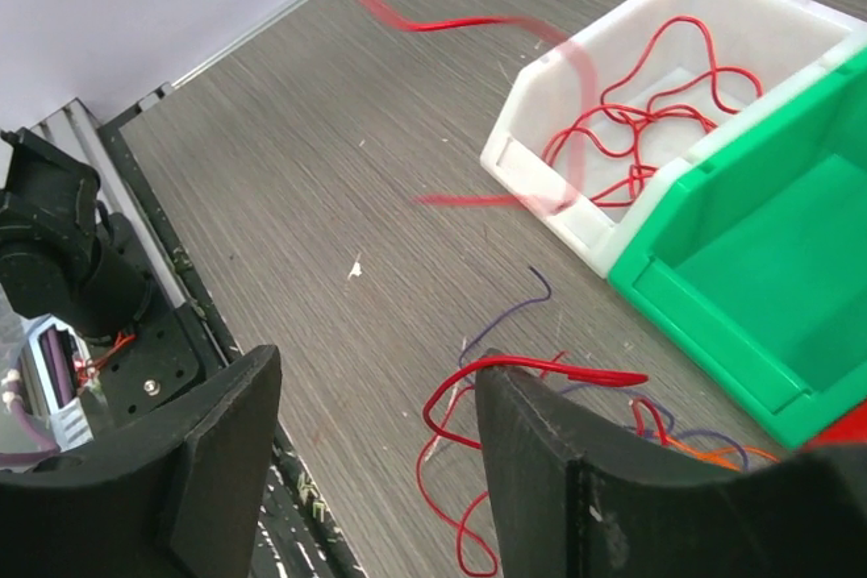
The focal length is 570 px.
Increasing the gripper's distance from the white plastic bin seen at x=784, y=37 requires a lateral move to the left.
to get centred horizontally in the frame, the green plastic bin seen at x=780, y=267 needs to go left.
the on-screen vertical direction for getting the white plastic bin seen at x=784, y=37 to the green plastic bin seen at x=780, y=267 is down
